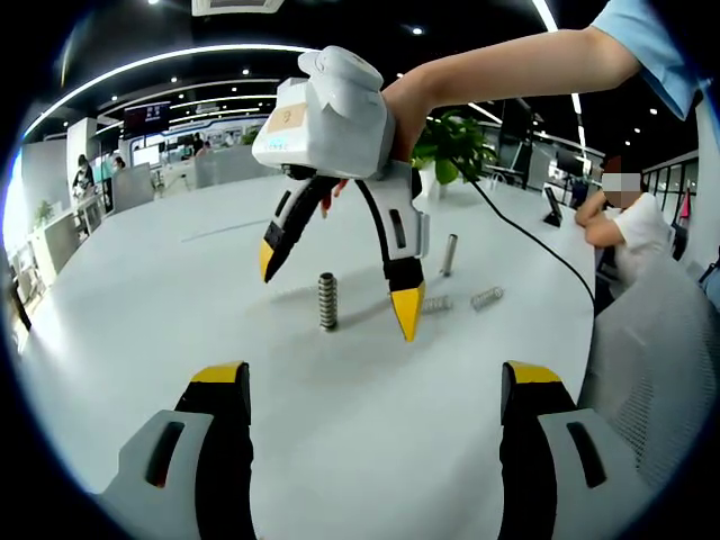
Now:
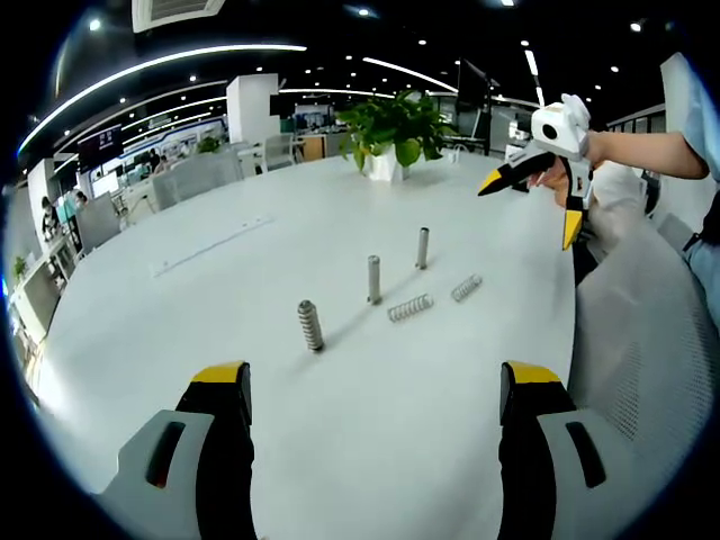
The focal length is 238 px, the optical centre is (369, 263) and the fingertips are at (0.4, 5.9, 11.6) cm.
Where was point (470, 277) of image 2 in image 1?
[492, 289]
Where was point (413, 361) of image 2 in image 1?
[424, 355]
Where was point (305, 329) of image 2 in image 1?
[322, 302]
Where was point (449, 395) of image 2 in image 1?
[455, 393]
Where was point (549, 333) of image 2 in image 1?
[564, 350]
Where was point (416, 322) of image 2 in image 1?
[433, 322]
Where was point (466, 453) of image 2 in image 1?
[466, 452]
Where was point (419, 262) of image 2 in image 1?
[443, 268]
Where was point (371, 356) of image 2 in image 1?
[383, 343]
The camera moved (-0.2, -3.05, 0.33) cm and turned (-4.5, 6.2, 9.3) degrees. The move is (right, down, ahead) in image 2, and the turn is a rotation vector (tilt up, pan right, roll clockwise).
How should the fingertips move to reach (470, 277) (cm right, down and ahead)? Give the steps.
In image 1: (492, 289)
Lens distortion: small
With the camera's turn undone = (492, 289) rotated by (4.5, -6.2, -9.3) degrees = (462, 252)
Shift in y = 252 - 277 = -25 px
Pixels from centre = 252 - 263 = -11 px
Depth = (focal length * move down - pixels from centre * move ahead) / shift = (238 * (-3.05) - (-11) * 0.33) / (-25) = (-725.9 - (-3.63)) / (-25) = -722.27 / (-25) = 28.9 cm
Right of the camera: about 13.1 cm
Down from the camera: about 1.8 cm
From the fingertips = (right, down, depth) - fingertips = (13.1, 1.8, 28.9) - (0.4, 5.9, 11.6) = (12.7, -4.1, 17.3) cm
Would the fingertips close on that exact spot? no
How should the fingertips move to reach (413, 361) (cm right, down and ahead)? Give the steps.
In image 1: (424, 355)
Lens distortion: small
With the camera's turn undone = (424, 355) rotated by (4.5, -6.2, -9.3) degrees = (408, 325)
Shift in y = 325 - 361 = -36 px
Pixels from centre = 325 - 263 = 62 px
Depth = (focal length * move down - pixels from centre * move ahead) / shift = (238 * (-3.05) - 62 * 0.33) / (-36) = (-725.9 - 20.46) / (-36) = -746.36 / (-36) = 20.7 cm
Right of the camera: about 4.1 cm
Down from the camera: about 9.2 cm
From the fingertips = (right, down, depth) - fingertips = (4.1, 9.2, 20.7) - (0.4, 5.9, 11.6) = (3.7, 3.3, 9.1) cm
Would the fingertips close on that exact spot? no
